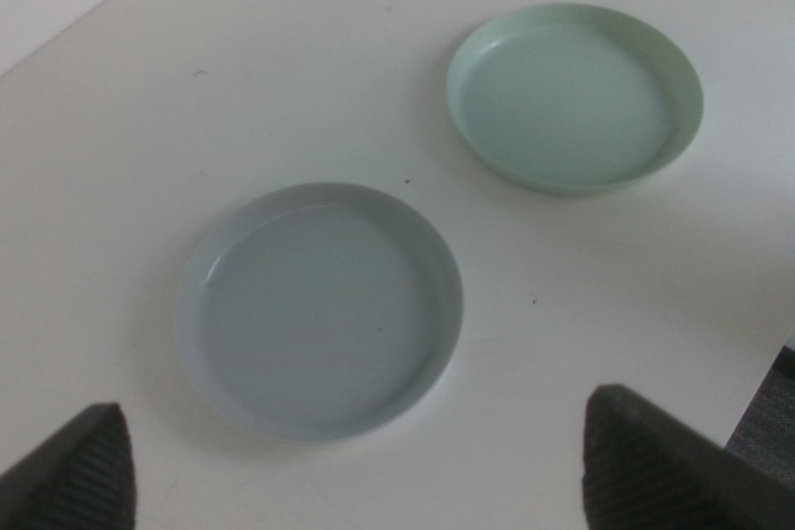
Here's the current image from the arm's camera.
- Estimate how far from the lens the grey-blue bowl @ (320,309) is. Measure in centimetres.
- 49.9 cm.
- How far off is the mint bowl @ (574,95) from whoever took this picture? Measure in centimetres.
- 59.1 cm.
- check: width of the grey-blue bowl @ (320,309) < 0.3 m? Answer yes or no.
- Yes.
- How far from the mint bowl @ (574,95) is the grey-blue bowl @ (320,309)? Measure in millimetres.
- 273 mm.
